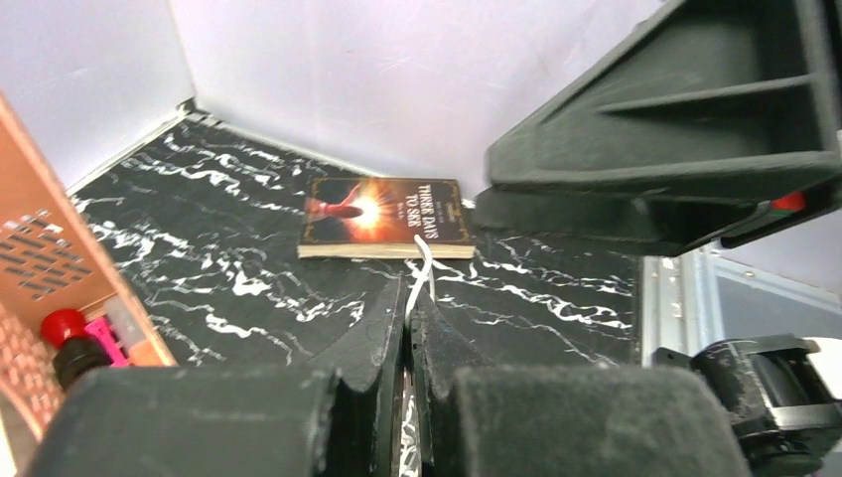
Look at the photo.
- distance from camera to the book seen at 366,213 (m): 0.552
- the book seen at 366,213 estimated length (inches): 8.0
